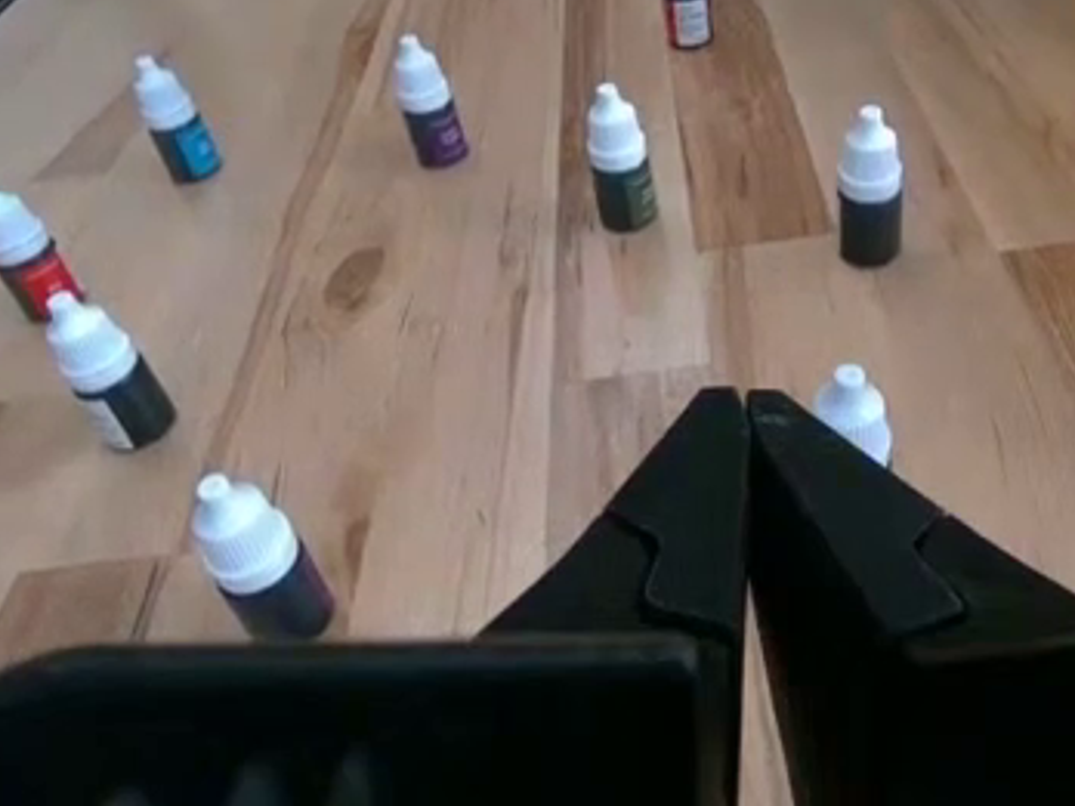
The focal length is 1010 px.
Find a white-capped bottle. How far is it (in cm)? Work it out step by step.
Position in the image: (115, 381)
Edge pixels: (55, 296), (153, 443)
Size in pixels = √((153 - 55)² + (443 - 296)²) = 177 px
Real size ≈ 4.7 cm
Depth = focal length × real size / size in pixels = 1010 × 4.7 / 177 = 26.8 cm
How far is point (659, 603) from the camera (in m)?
0.061
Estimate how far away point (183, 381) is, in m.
0.296
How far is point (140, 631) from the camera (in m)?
0.230
